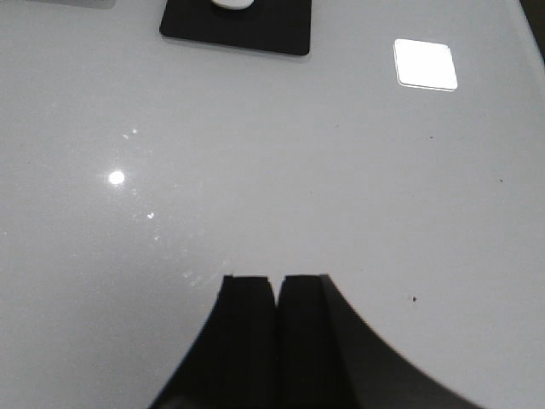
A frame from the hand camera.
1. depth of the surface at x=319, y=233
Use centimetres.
roughly 36.4 centimetres
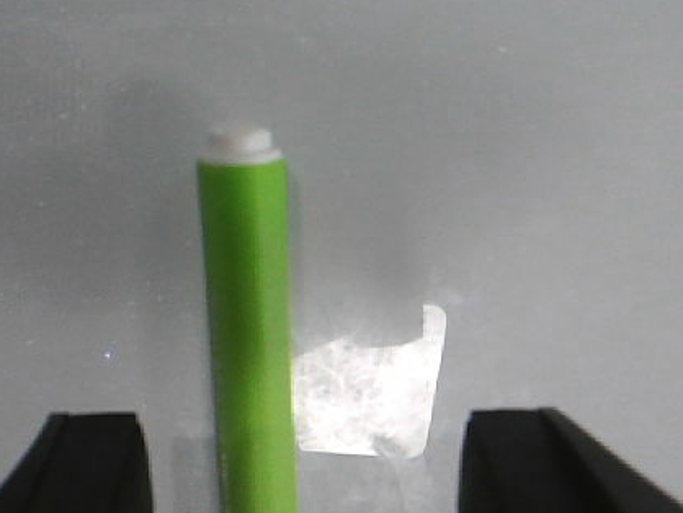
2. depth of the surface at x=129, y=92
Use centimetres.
roughly 14.4 centimetres
